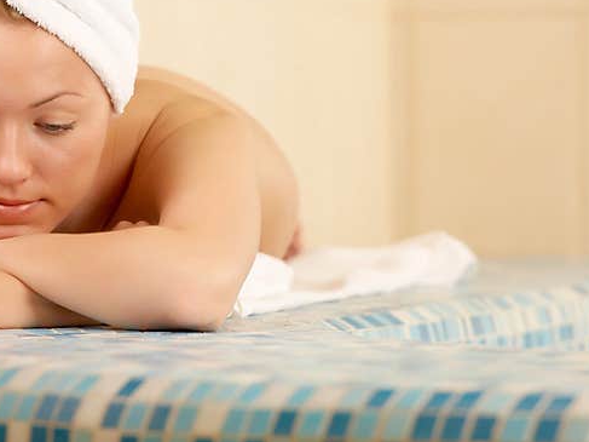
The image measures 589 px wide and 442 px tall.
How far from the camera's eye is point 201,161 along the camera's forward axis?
361 centimetres

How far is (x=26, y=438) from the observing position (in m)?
2.50

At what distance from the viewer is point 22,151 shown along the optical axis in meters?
3.35

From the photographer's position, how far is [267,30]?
6059mm

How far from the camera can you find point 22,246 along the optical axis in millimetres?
3310

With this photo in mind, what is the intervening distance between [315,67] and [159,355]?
3.75m

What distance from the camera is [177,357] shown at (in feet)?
8.97

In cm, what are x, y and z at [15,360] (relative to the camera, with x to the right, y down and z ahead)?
(-26, 13, 267)

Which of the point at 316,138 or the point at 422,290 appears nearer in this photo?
the point at 422,290

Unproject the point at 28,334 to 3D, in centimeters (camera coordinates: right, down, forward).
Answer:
(-30, 13, 313)

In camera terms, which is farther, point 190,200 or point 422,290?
point 422,290

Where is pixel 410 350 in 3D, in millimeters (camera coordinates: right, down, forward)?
(116, 129, 2819)

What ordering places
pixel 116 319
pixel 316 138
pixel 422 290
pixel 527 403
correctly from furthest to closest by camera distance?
1. pixel 316 138
2. pixel 422 290
3. pixel 116 319
4. pixel 527 403

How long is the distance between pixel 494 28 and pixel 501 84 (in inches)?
5.6

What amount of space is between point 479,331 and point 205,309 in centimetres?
114

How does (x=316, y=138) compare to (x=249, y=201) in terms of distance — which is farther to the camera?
(x=316, y=138)

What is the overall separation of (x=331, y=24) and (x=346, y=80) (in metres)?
0.20

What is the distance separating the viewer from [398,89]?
725 cm

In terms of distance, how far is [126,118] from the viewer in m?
3.98

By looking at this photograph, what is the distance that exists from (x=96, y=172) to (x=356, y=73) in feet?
10.6

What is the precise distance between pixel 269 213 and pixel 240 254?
4.10 ft

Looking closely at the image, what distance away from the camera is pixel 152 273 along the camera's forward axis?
10.4ft

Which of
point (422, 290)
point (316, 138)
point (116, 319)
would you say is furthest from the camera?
point (316, 138)
